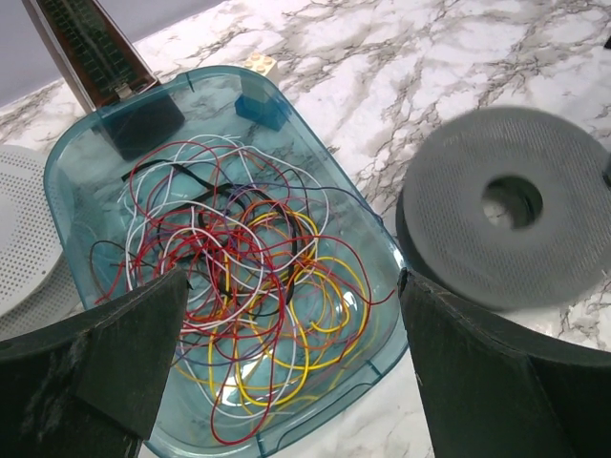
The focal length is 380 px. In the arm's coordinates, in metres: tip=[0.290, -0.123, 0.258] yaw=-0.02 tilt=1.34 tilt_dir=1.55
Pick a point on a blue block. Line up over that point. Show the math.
Blue block: pixel (261, 108)
Spot straight below the gripper: (302, 361)
Gap right in the picture ~ -0.052 m
Gap up in the picture ~ 0.288 m
Picture right, in the arm's axes = (cos(yaw), sin(yaw)) = (cos(-0.02), sin(-0.02)) = (1.000, -0.020)
Picture up, in the arm's axes = (-sin(yaw), cos(yaw)) = (0.020, 1.000)
Move = gap right * picture right + gap up * picture up = -0.052 * (1.000, -0.020) + 0.288 * (0.020, 1.000) = (-0.046, 0.289) m
New position = tip + move = (0.290, -0.123) + (-0.046, 0.289) = (0.244, 0.166) m
Distance to move = sqrt((-0.046)**2 + 0.289**2) = 0.293 m
Lined up before moving (within 0.02 m)? 0.293 >= 0.02, so no
